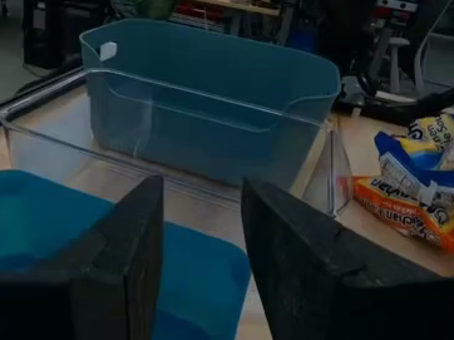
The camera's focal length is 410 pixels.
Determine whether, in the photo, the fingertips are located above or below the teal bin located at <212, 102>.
Below.

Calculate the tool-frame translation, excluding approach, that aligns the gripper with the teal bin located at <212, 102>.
2.6 cm right and 5.3 cm down.

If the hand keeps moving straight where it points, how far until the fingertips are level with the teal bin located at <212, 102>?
27.0 cm.

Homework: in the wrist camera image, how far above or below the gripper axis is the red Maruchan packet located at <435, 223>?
14.9 cm down.

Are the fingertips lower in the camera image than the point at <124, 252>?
No.

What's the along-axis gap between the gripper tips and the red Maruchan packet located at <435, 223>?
21.3 cm.

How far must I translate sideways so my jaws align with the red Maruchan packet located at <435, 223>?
22.5 cm right.

